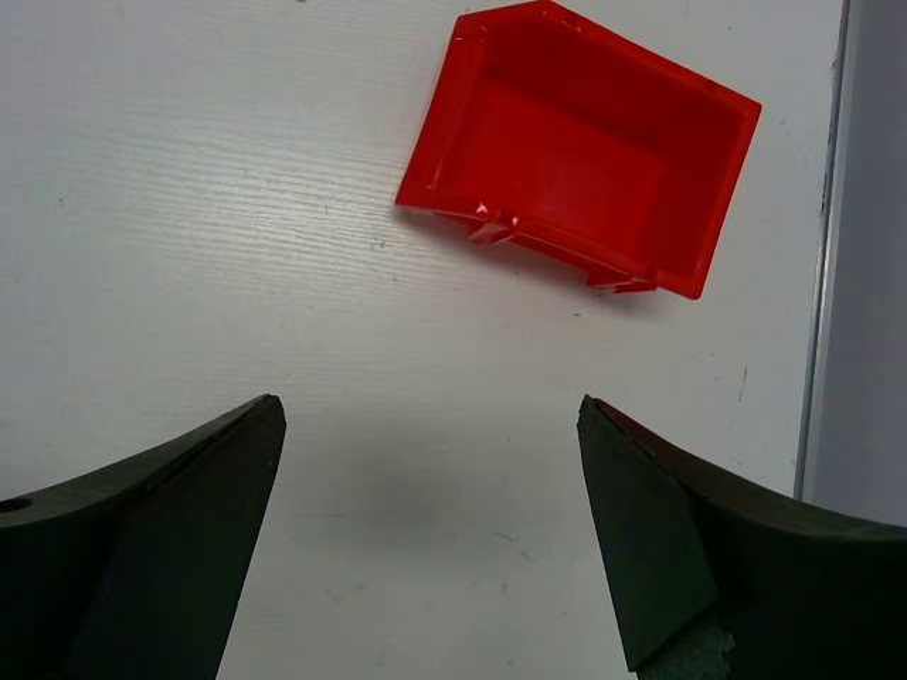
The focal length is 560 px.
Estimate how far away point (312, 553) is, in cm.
36.1
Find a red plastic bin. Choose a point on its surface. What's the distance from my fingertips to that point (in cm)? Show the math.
Where the fingertips would meet: at (430, 410), depth ≈ 14.9 cm
Red plastic bin: at (581, 156), depth ≈ 37.7 cm
Ahead = object depth - fingertip depth = 37.7 - 14.9 = 22.8 cm
Right of the fingertips ≈ 9.3 cm
Down from the fingertips ≈ -14.7 cm
Distance = √(ahead² + right² + down²) = √(22.8² + 9.3² + (-14.7)²) = 28.7 cm
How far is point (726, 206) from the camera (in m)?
0.315
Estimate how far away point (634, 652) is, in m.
0.106
